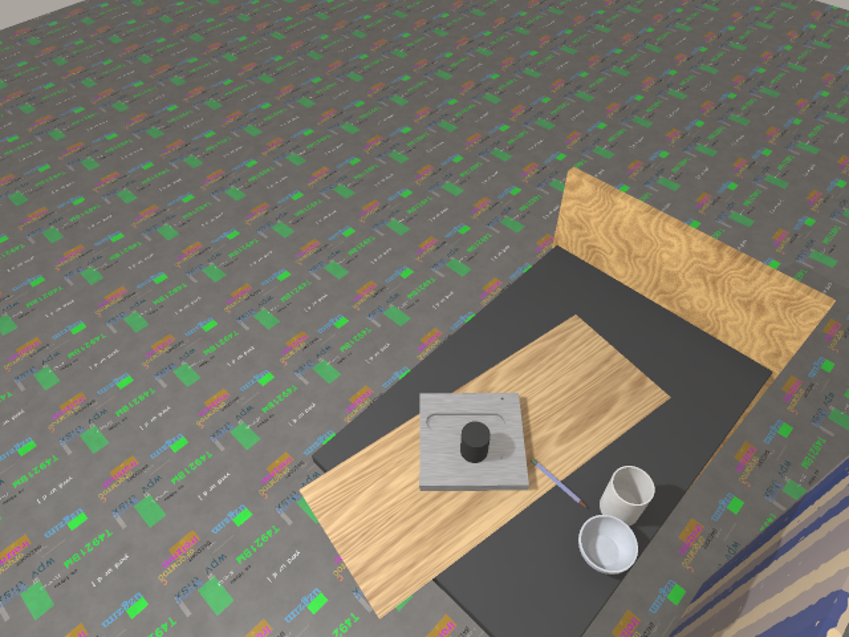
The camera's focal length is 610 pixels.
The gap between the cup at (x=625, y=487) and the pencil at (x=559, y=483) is 2.1 cm.
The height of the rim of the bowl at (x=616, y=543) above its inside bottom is 3.3 cm.
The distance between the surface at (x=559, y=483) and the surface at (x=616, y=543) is 12.5 cm.
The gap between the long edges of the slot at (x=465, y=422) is 3.5 cm.
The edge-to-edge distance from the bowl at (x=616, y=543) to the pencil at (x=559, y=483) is 3.2 cm.
